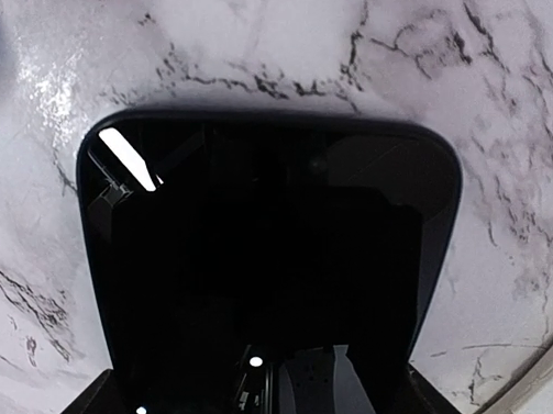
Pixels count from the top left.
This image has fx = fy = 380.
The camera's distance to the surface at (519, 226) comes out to 0.08 m.
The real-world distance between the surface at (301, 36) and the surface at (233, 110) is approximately 0.02 m.
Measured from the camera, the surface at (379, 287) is 0.08 m away.
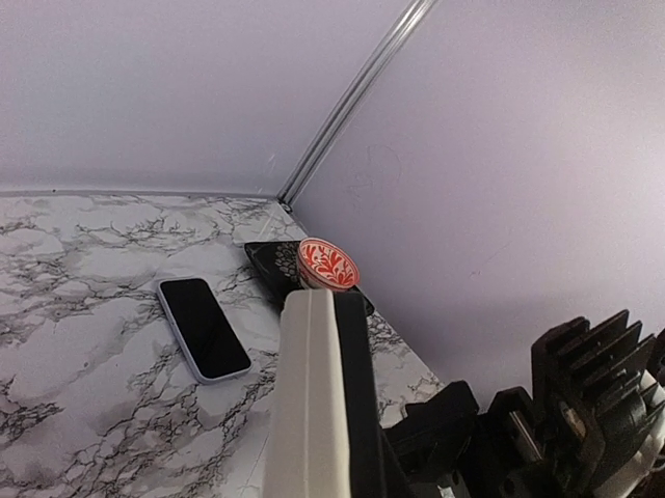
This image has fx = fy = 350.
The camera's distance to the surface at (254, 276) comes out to 0.54 m.
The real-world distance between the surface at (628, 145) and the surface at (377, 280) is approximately 0.59 m.
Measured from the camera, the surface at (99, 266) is 0.37 m away.
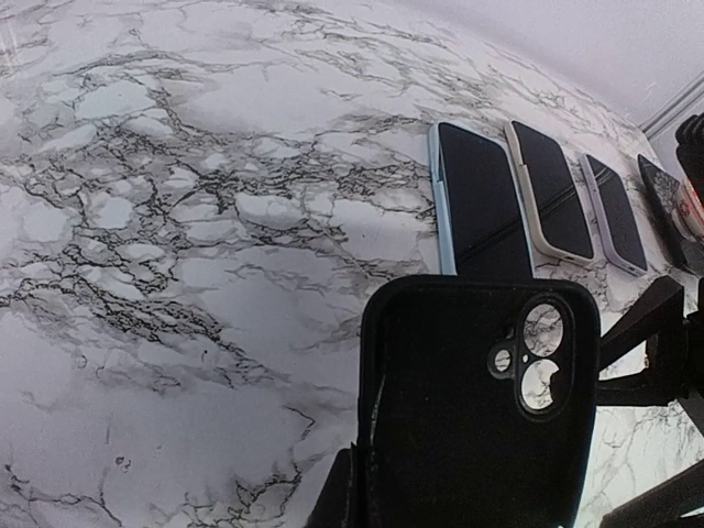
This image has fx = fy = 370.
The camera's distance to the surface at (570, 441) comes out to 0.10 m.
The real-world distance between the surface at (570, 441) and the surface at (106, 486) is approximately 0.19 m.
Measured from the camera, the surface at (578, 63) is 0.49 m away.
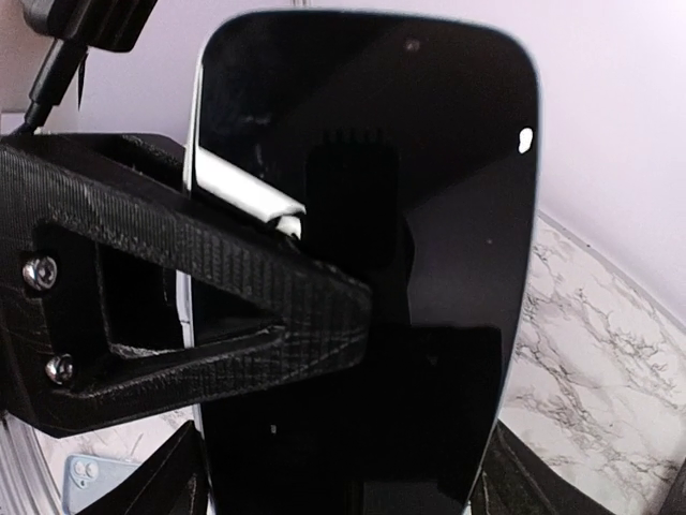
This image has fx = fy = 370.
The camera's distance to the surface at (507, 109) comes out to 0.07 m.
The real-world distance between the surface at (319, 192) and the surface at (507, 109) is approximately 0.04 m.
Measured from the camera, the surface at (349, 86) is 0.07 m away.
